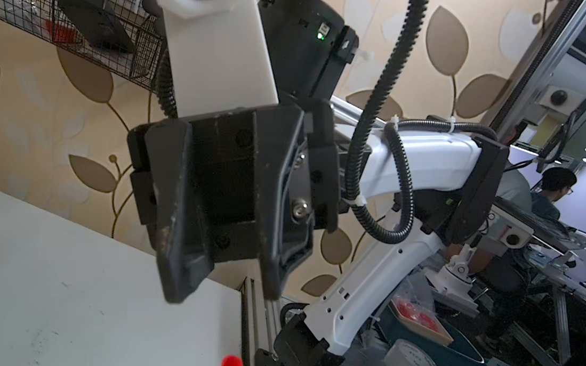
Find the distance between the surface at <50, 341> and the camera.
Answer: Maybe 41.4cm.
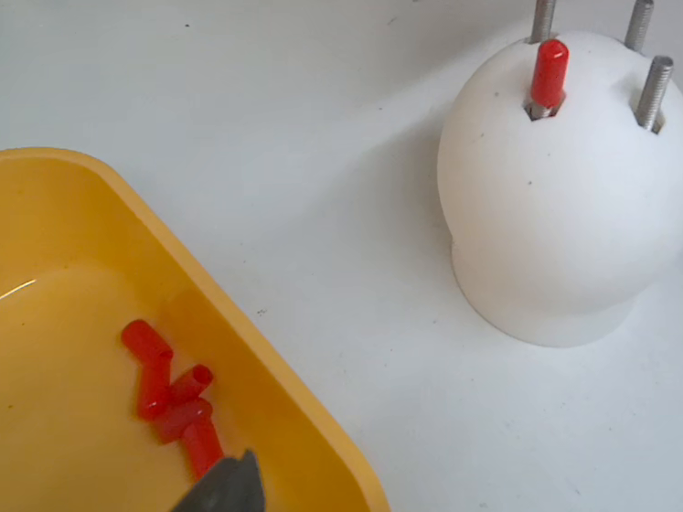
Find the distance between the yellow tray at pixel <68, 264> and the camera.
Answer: Maybe 32.1cm.
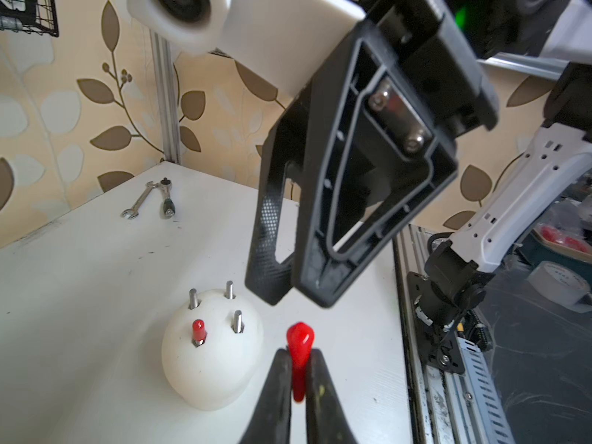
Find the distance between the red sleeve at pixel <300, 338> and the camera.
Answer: Maybe 9.5cm.
